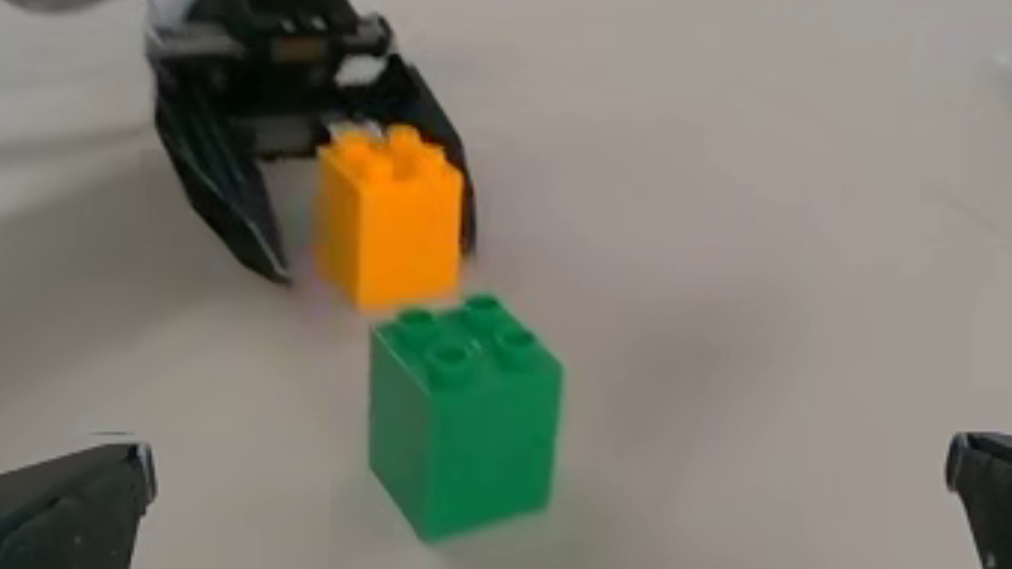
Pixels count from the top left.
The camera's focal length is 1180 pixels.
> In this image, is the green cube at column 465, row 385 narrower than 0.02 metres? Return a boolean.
False
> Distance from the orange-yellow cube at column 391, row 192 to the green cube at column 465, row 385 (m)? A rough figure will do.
Best guess: 0.10 metres.
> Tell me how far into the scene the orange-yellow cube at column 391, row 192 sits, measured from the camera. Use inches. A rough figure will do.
Roughly 13 inches.
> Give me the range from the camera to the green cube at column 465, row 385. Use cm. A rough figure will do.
Maybe 24 centimetres.
